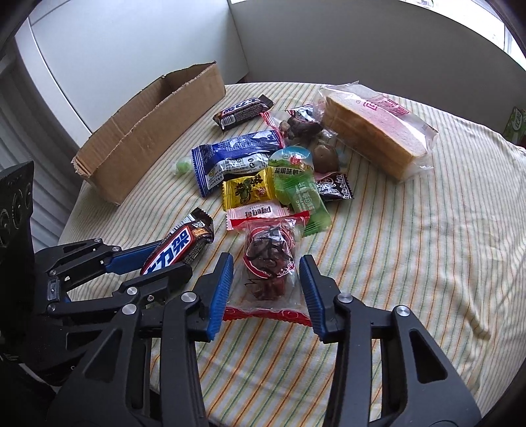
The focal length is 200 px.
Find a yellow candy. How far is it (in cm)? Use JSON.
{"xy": [243, 190], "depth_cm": 16.5}
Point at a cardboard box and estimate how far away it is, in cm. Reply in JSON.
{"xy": [125, 147], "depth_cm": 18.3}
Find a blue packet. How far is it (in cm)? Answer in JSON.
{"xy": [242, 154], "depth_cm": 18.3}
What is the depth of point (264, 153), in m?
0.19
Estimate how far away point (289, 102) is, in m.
0.25
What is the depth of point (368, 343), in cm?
4.9
